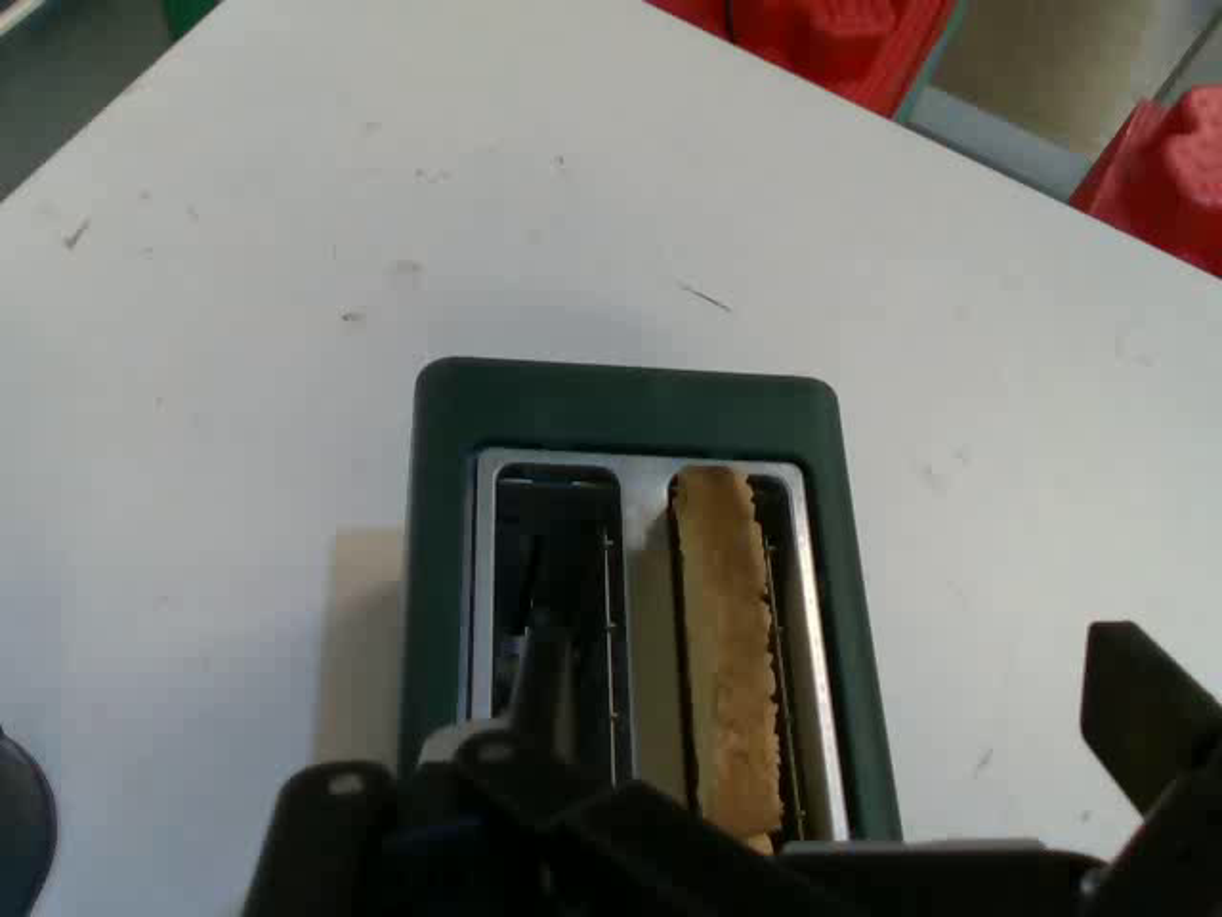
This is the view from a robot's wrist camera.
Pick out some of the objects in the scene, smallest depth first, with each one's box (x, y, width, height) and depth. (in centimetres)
- bread slice: [672, 466, 111, 373], 25.4 cm
- black round object: [0, 730, 55, 187], 38.1 cm
- red plastic object: [1071, 86, 151, 191], 73.1 cm

